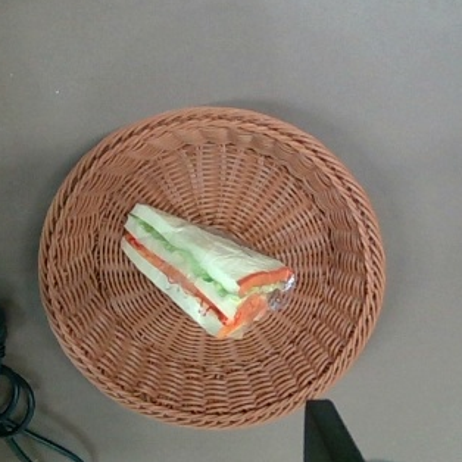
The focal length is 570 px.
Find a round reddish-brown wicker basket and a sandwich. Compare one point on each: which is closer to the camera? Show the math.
Round reddish-brown wicker basket: at (321, 320), depth ~ 53.1 cm
Sandwich: at (206, 271), depth ~ 43.8 cm
Depths: 43.8 < 53.1
Closer to the camera: sandwich
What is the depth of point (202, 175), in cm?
50.8
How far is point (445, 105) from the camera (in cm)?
49.9
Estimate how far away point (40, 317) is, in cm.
55.5
